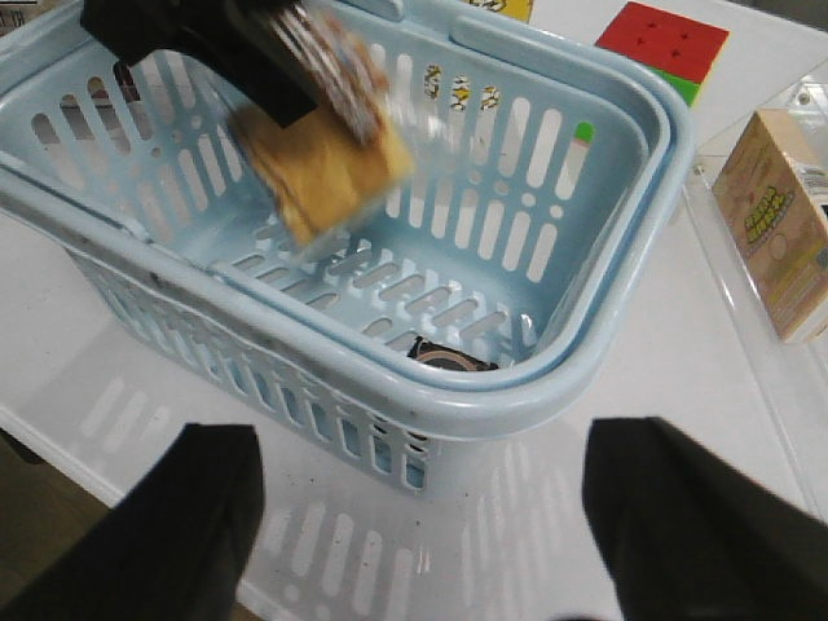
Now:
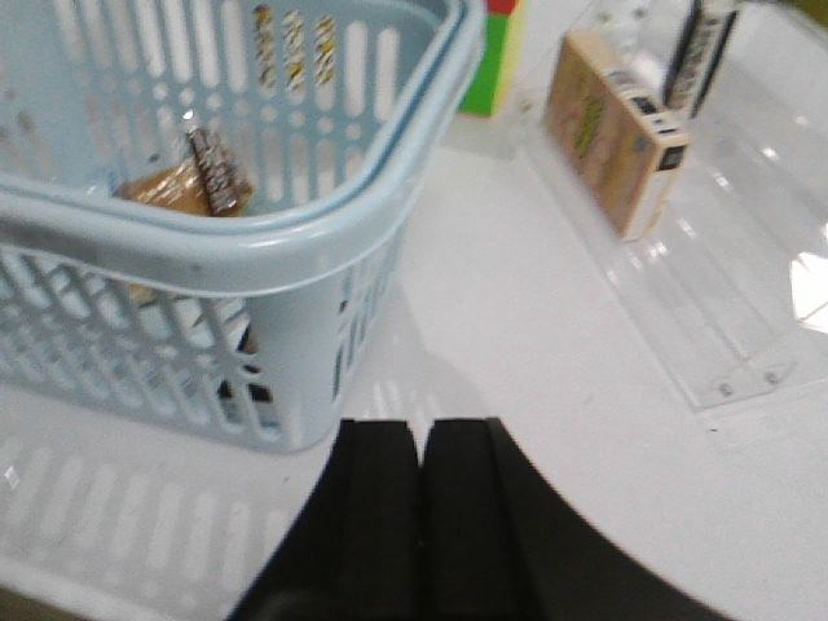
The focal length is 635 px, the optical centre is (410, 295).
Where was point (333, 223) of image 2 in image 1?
[535, 393]
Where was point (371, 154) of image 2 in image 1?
[575, 315]
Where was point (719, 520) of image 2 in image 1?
out of view
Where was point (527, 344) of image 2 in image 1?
hidden
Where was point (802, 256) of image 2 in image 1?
out of view
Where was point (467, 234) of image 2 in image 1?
hidden
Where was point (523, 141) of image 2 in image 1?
[690, 204]
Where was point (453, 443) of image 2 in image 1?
on the gripper
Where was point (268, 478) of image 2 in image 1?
[400, 516]
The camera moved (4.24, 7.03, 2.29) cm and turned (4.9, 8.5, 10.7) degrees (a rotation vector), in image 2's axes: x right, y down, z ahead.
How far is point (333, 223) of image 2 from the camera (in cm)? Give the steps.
In image 1: (535, 393)
Lens distortion: small
Without the rotation = (535, 393) rotated by (-4.9, -8.5, -10.7) degrees = (462, 430)
Parallax in y = 430 - 223 = 207 px
Pixels from centre = 430 - 295 = 135 px
Depth = (focal length × move down - pixels from centre × move ahead) / parallax = (635 × 7.03 - 135 × 2.29) / 207 = (4464.05 - 309.15) / 207 = 4154.9 / 207 = 20.1 cm
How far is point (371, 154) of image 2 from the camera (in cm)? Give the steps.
In image 1: (575, 315)
Lens distortion: small
Without the rotation = (575, 315) rotated by (-4.9, -8.5, -10.7) degrees = (484, 346)
Parallax in y = 346 - 154 = 192 px
Pixels from centre = 346 - 295 = 51 px
Depth = (focal length × move down - pixels from centre × move ahead) / parallax = (635 × 7.03 - 51 × 2.29) / 192 = (4464.05 - 116.79) / 192 = 4347.26 / 192 = 22.6 cm
